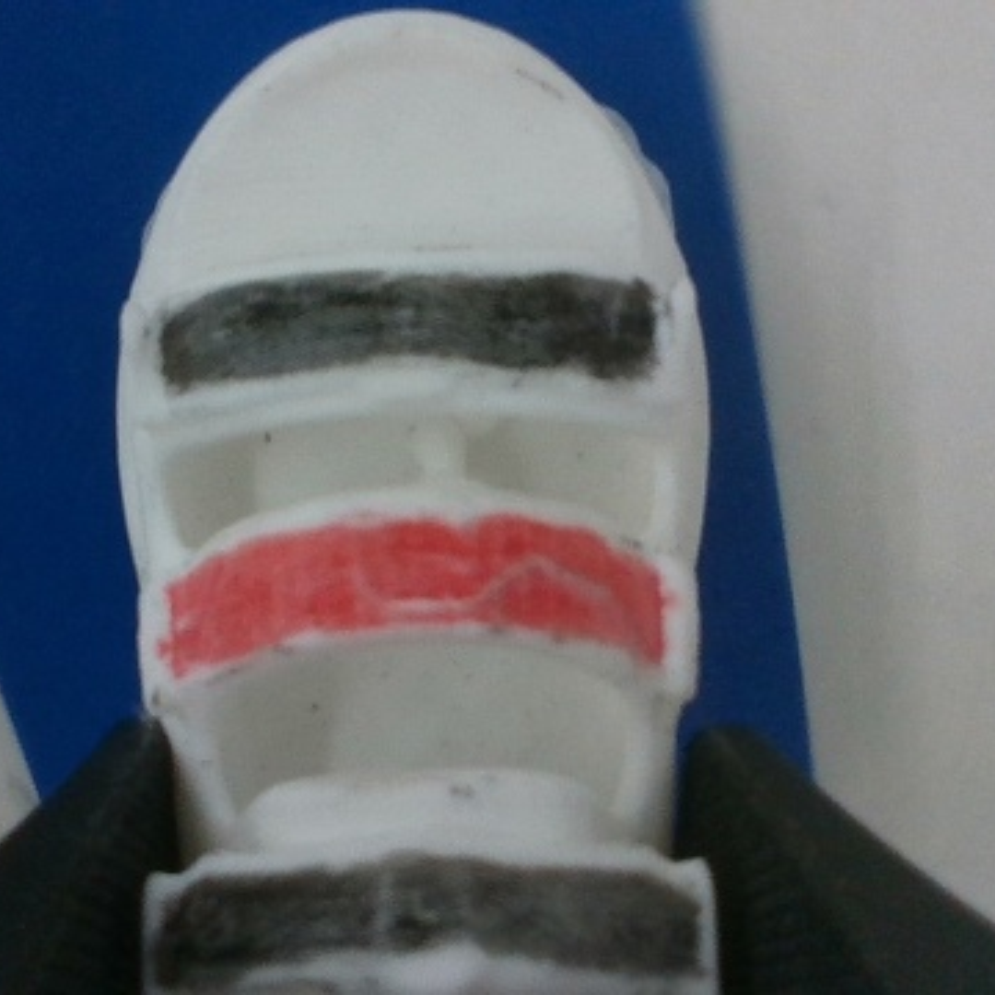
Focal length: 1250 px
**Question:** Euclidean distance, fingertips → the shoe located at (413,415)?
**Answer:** roughly 46 mm

